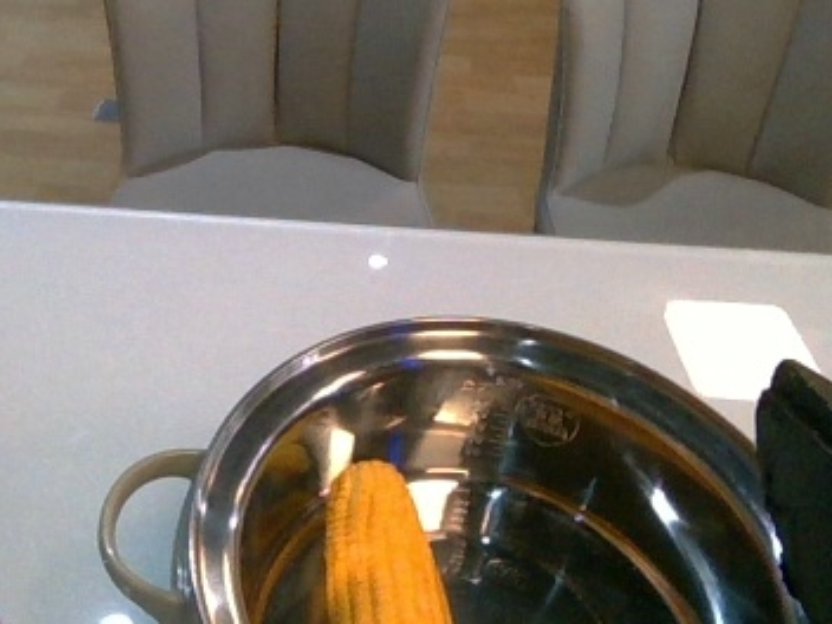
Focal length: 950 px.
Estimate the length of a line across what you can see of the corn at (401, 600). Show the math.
Physical size ≈ 4.3 cm
Endpoints: (328, 610), (446, 595)
Apparent size = √((446 - 328)² + (610 - 595)²) = 119 px
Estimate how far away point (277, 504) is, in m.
0.409
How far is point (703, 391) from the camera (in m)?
0.641
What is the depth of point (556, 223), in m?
1.332
